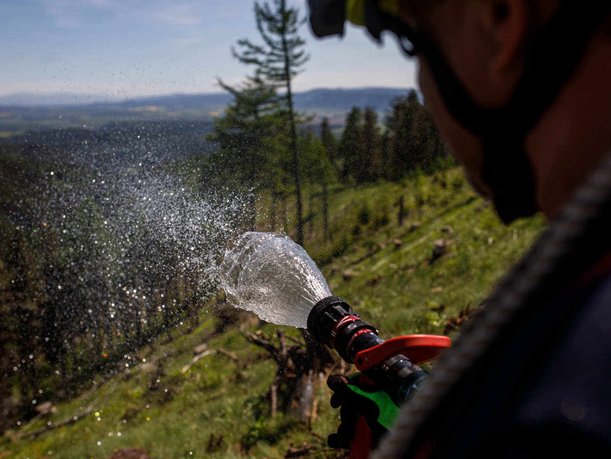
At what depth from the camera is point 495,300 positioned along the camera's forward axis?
0.50 meters

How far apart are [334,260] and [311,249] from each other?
1811 mm

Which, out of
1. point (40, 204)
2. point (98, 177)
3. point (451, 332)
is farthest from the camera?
point (40, 204)

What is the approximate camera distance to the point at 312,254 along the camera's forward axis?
1433 centimetres

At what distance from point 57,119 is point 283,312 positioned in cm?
2461

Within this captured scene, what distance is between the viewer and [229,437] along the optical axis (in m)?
5.61

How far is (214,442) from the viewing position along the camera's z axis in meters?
5.59

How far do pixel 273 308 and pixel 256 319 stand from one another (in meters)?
9.65

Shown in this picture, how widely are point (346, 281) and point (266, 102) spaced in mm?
10906

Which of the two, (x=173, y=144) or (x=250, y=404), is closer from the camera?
(x=250, y=404)

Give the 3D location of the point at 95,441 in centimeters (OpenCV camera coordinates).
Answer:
(-519, 525, 945)

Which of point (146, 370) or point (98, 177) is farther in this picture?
point (98, 177)

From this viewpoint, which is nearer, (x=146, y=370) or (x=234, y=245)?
(x=234, y=245)

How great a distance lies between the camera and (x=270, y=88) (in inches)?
794

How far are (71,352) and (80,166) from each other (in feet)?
35.5

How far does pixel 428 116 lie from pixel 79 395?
24.4 metres

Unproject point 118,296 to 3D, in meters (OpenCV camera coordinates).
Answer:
(-9.28, 3.31, 18.97)

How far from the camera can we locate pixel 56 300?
22537 mm

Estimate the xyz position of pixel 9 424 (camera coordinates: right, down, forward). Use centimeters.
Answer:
(-1570, 1034, 2028)

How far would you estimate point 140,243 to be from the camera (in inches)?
613

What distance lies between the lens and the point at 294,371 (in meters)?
6.19

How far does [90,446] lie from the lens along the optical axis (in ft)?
29.9

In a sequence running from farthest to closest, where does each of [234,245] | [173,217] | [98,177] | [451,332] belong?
[98,177] > [173,217] > [234,245] > [451,332]
